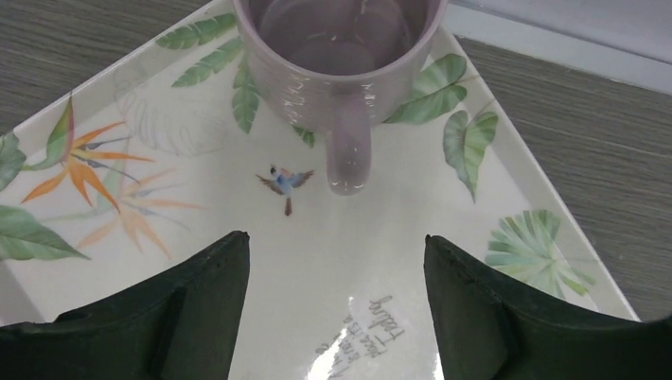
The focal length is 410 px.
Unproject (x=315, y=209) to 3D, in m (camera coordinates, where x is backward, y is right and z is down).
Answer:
(-0.247, -0.012, 0.012)

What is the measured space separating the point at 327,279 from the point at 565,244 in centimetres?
14.9

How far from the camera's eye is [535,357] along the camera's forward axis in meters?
0.064

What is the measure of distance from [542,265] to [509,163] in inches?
2.65

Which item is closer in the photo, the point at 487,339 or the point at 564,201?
the point at 487,339

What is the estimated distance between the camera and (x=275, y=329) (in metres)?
0.244

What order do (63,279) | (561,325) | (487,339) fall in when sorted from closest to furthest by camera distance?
(561,325)
(487,339)
(63,279)

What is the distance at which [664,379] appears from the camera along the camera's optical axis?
43mm

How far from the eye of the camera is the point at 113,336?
6.2cm

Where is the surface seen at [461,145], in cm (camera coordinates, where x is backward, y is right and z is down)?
(-25.2, 7.8, -2.8)

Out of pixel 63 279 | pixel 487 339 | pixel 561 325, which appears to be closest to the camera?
pixel 561 325

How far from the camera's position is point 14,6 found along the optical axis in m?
0.249

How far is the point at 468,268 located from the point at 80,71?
10.04 inches

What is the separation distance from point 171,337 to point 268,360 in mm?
177

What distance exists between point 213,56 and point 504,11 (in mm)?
185

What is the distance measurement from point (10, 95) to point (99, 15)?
72 millimetres

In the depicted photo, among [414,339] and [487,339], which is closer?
[487,339]

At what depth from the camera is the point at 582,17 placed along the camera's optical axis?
0.252 meters

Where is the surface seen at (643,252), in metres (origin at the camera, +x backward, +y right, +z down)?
(-0.260, 0.201, 0.041)

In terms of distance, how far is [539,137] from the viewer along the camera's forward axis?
0.851ft

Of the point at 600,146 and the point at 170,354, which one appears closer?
the point at 170,354

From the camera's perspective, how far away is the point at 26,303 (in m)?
0.241

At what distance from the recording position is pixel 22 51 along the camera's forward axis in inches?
9.77
